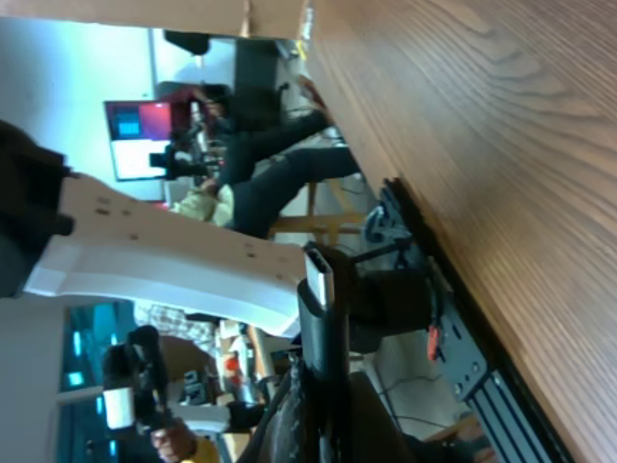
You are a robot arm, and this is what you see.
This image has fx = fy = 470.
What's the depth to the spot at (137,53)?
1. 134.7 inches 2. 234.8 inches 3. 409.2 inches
1
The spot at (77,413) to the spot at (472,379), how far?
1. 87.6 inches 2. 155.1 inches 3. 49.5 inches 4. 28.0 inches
2
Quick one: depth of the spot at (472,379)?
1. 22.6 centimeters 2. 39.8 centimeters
2
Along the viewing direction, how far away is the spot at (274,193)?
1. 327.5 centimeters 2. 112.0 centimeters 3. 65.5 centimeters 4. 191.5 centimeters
4
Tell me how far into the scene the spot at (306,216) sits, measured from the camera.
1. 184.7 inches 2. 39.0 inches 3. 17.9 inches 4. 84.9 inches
4
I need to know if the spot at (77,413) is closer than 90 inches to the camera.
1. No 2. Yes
1
